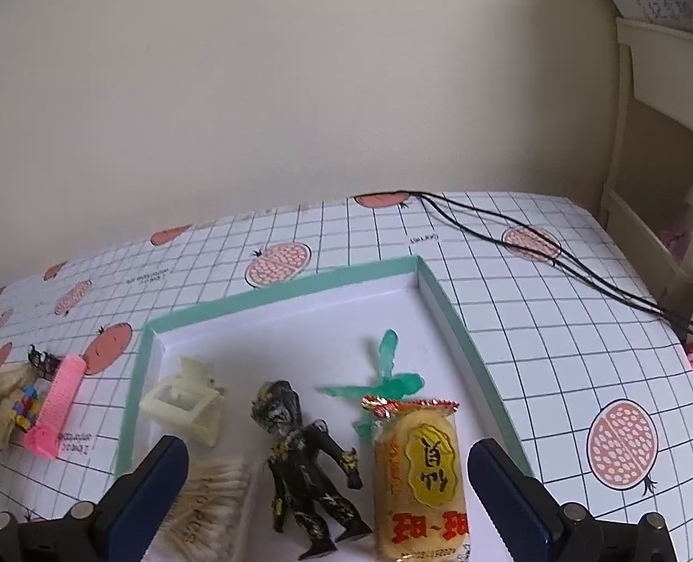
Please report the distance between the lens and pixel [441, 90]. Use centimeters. 36.3 cm
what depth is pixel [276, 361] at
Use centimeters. 23.4 cm
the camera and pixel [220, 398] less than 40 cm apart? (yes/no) Yes
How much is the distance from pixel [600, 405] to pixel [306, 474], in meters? 0.200 m
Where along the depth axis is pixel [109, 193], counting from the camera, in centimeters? 43.3 cm
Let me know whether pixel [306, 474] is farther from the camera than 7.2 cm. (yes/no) Yes
